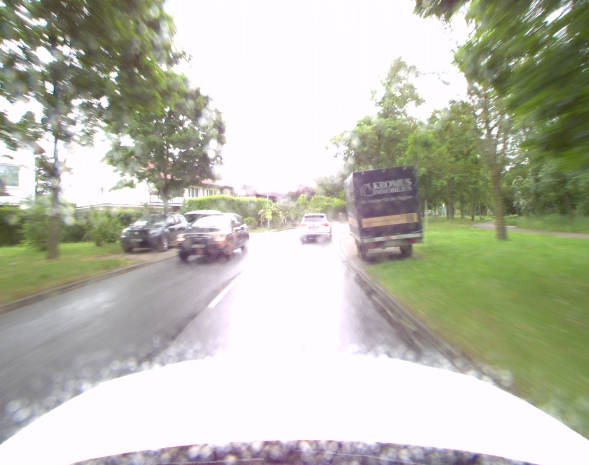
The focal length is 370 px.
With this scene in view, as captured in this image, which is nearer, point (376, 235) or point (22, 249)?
point (376, 235)

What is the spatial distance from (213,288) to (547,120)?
6761mm

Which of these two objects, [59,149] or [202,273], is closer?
[202,273]

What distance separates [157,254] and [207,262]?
10.1 feet

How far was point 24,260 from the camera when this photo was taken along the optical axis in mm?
11858

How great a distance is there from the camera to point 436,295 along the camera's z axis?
257 inches

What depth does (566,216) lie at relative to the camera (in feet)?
85.3

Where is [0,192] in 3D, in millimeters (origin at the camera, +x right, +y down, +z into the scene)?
(-20813, -2802, 25392)

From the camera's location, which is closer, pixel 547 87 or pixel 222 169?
pixel 547 87

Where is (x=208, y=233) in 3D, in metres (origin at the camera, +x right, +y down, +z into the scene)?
(-3.06, -0.01, 12.90)

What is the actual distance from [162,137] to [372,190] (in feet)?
55.4

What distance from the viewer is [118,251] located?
50.3 feet

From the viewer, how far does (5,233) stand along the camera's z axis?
18.7 metres

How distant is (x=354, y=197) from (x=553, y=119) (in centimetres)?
600

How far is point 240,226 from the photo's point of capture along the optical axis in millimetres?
14724

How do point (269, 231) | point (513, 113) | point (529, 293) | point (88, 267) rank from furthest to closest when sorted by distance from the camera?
1. point (269, 231)
2. point (88, 267)
3. point (529, 293)
4. point (513, 113)

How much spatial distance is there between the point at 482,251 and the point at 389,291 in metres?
5.56

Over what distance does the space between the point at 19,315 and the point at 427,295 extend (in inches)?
262

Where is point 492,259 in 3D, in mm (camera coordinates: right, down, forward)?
(4896, 633, 9430)

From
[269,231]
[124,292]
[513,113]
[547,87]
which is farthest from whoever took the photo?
[269,231]

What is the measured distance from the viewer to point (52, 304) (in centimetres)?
665

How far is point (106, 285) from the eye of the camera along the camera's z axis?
821cm

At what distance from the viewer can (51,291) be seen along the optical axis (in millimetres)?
7334
